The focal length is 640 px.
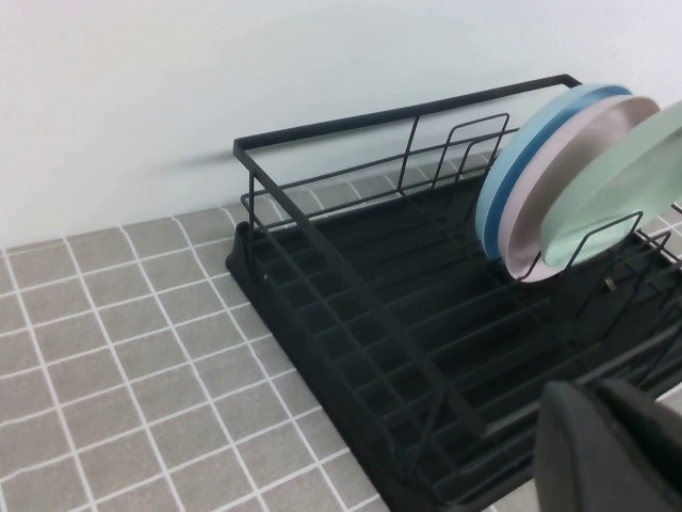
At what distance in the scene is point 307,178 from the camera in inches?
25.88

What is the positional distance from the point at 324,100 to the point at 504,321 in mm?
256

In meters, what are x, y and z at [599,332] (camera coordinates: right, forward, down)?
(0.232, 0.572, 0.060)

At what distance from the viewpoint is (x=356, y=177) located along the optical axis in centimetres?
69.9

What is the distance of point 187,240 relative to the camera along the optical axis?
58.9 cm

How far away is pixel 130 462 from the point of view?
0.43 meters

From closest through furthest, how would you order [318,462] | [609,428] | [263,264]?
[609,428]
[318,462]
[263,264]

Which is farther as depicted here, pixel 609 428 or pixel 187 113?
pixel 187 113

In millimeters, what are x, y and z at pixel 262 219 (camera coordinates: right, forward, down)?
(-72, 623, -44)

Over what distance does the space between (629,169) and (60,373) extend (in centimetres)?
45.7

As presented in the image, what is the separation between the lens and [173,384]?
0.48 m

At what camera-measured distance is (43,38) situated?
0.44m

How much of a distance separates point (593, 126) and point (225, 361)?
1.132ft

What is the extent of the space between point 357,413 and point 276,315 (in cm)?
10.9

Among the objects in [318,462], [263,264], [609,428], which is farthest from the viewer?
[263,264]

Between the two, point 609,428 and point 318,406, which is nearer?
point 609,428

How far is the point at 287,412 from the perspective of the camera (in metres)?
0.48

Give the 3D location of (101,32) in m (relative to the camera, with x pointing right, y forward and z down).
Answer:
(-0.164, 0.452, -0.162)

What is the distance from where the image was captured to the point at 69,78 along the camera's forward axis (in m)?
0.46

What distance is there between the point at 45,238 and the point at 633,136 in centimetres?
47.7

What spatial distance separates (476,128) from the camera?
72.9 cm

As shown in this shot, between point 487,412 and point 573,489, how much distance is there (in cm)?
42.8
